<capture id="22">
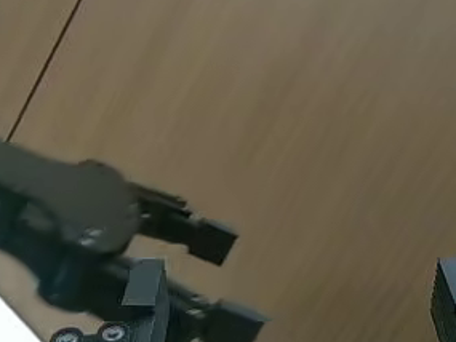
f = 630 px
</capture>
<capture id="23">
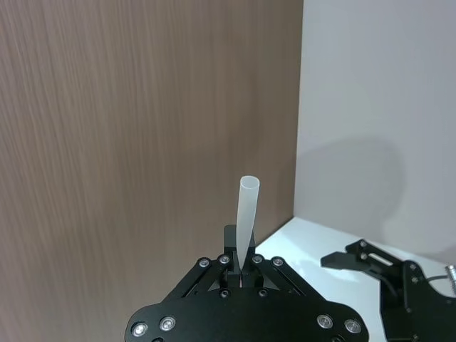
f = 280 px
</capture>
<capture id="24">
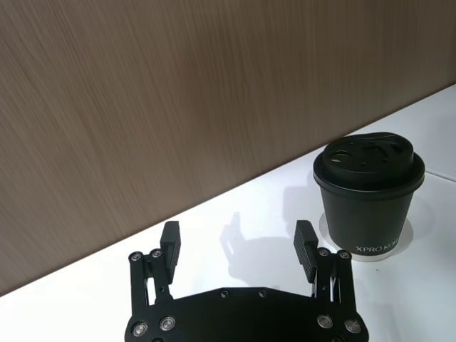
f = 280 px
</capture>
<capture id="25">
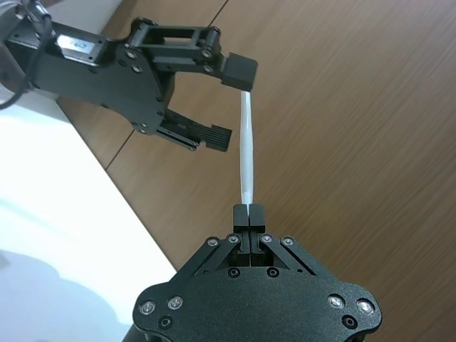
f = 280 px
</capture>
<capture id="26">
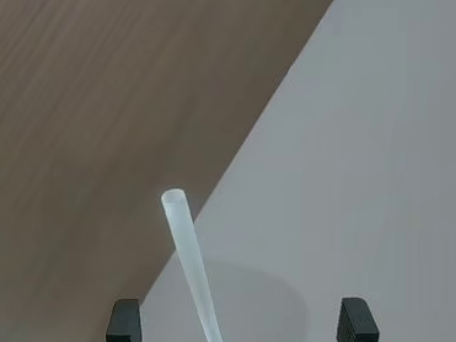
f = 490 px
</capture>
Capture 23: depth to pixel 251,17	501 mm
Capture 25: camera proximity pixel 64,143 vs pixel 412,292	Pixel 412,292
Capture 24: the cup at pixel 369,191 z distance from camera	211 mm
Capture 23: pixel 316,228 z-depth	797 mm
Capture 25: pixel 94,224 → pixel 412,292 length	567 mm
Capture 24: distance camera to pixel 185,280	295 mm
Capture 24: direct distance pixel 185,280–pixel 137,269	161 mm
